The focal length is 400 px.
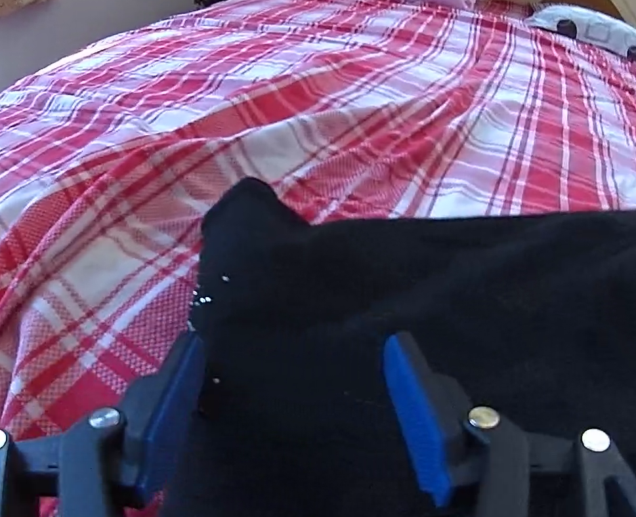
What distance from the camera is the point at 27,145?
310mm

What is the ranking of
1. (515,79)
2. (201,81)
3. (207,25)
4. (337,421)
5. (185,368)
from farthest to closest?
1. (207,25)
2. (515,79)
3. (201,81)
4. (337,421)
5. (185,368)

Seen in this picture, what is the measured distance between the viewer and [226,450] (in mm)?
114

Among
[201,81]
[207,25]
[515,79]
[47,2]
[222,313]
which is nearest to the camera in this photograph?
[222,313]

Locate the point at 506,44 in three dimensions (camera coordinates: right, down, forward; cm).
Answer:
(41.4, -44.9, 70.4)

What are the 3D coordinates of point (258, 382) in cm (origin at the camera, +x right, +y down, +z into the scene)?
(-1.9, 4.2, 13.0)

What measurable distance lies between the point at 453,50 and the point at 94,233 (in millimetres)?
664

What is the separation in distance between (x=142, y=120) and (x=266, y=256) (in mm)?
249

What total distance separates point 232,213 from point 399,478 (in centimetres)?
13.4

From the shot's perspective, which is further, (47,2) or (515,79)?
(47,2)

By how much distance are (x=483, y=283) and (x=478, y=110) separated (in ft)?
1.030

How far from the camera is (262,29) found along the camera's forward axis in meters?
0.692

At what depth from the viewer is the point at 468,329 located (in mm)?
144

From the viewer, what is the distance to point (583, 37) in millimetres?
946

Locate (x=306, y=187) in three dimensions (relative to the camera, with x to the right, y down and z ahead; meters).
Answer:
(-0.008, -0.048, 0.271)

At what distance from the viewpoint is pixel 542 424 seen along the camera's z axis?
0.111 m

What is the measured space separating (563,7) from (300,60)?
3.910 ft

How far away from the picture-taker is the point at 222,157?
26.6 cm

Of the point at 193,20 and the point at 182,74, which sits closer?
the point at 182,74

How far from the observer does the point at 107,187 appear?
0.707ft

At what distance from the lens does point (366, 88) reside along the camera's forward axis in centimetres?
40.8

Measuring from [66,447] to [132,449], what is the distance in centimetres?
1.3
